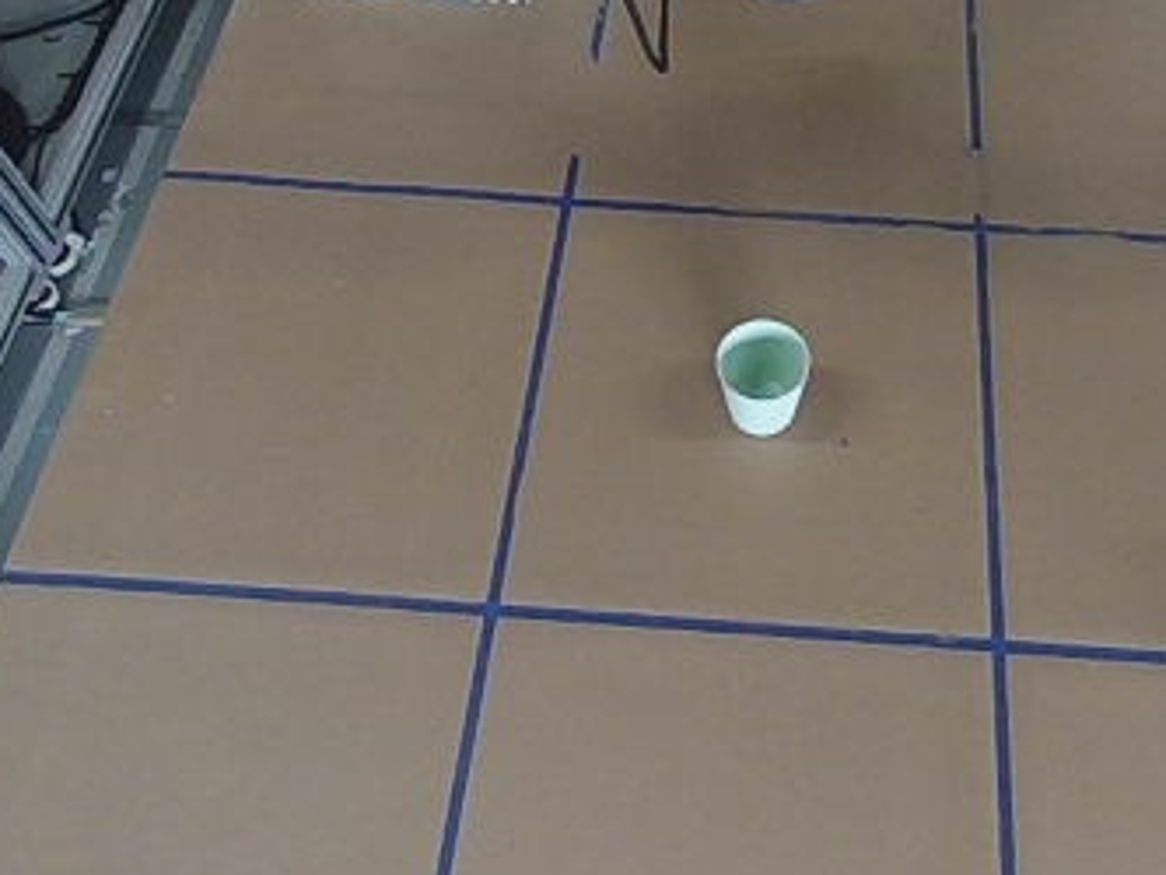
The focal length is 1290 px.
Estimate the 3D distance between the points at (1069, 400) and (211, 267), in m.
0.794
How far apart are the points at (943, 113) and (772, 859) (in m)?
0.723
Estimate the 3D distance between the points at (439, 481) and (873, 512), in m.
0.364
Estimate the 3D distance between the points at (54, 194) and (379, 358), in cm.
129.7
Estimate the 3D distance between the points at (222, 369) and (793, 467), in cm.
51.3
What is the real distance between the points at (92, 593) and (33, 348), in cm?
126.5
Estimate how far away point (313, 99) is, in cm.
133.2
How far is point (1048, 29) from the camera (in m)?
1.388
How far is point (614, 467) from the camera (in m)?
1.090
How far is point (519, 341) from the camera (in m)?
1.163
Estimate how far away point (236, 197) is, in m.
1.260
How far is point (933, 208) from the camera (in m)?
1.253
